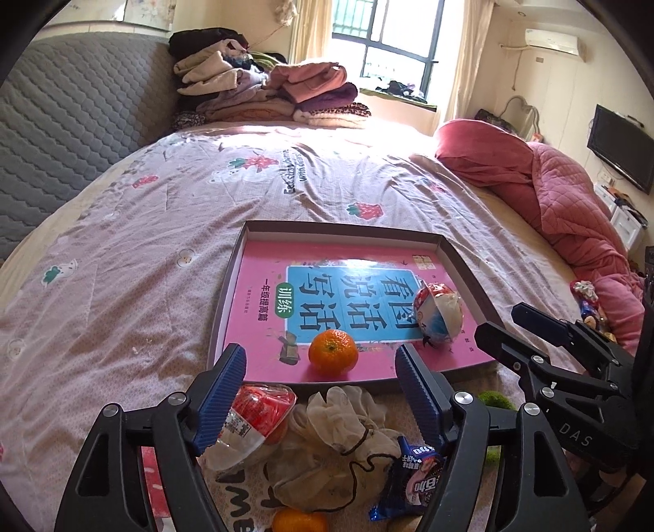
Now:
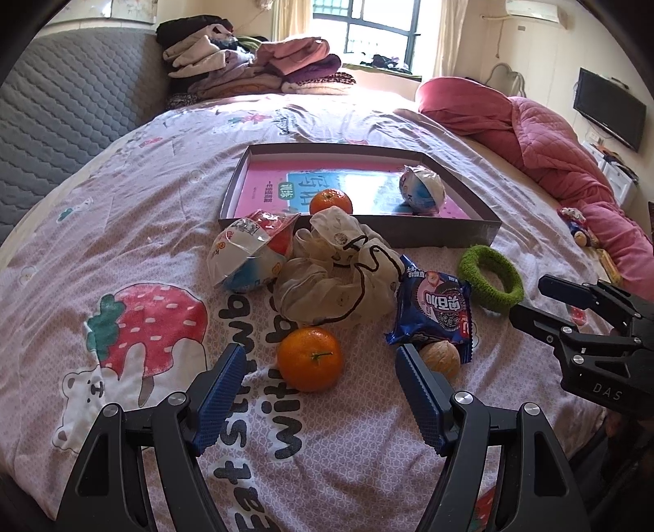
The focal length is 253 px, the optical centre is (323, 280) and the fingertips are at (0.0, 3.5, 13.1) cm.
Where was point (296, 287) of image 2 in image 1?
[290, 483]
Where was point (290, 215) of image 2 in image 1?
[287, 401]
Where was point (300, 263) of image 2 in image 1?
[294, 449]
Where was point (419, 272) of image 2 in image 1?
[414, 463]
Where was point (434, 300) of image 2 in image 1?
[423, 485]
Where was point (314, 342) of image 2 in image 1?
[305, 528]
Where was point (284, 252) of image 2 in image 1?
[278, 439]
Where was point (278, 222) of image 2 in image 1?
[273, 414]
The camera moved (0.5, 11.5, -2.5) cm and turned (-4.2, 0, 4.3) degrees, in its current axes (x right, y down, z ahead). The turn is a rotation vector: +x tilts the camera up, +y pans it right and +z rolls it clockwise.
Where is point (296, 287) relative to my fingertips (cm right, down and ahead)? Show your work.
Same point in image 1: (290, 483)
Lens distortion: too large to triangulate
Depth ≈ 15.5 cm
Right of the camera = (x − centre x) × depth ÷ focal length = (296 − 323) × 15.5 ÷ 253 = -1.7 cm
Down from the camera = (y − centre y) × depth ÷ focal length = (287 − 280) × 15.5 ÷ 253 = 0.4 cm
Offset = (right, down, depth) − fingertips = (-1.7, 0.4, 15.5) − (0.0, 3.5, 13.1) = (-1.7, -3.1, 2.4) cm
Between the fingers? no
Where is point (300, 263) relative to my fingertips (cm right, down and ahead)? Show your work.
Same point in image 1: (294, 449)
Lens distortion: too large to triangulate
Depth ≈ 17.3 cm
Right of the camera = (x − centre x) × depth ÷ focal length = (300 − 323) × 17.3 ÷ 253 = -1.6 cm
Down from the camera = (y − centre y) × depth ÷ focal length = (263 − 280) × 17.3 ÷ 253 = -1.2 cm
Offset = (right, down, depth) − fingertips = (-1.6, -1.2, 17.3) − (0.0, 3.5, 13.1) = (-1.6, -4.7, 4.2) cm
Between the fingers? no
